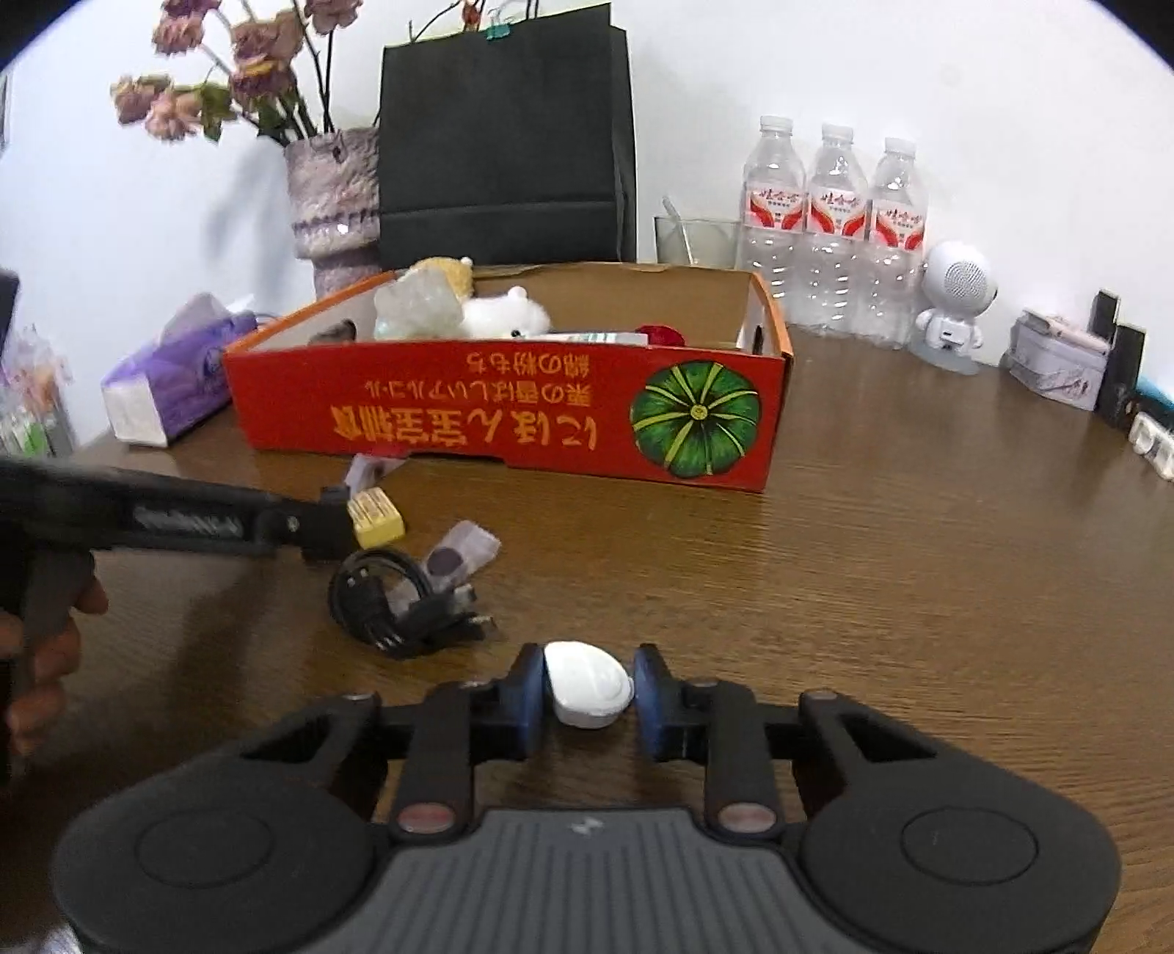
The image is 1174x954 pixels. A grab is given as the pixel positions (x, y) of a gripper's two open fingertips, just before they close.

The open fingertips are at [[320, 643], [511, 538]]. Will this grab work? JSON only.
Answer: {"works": true}

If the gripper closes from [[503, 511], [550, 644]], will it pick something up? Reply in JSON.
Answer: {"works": false, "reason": "slips"}

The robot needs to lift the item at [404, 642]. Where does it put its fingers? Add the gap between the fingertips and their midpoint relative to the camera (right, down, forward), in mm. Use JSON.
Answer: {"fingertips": [[405, 547], [415, 675]], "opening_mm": 71, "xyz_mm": [-67, 28, 196]}

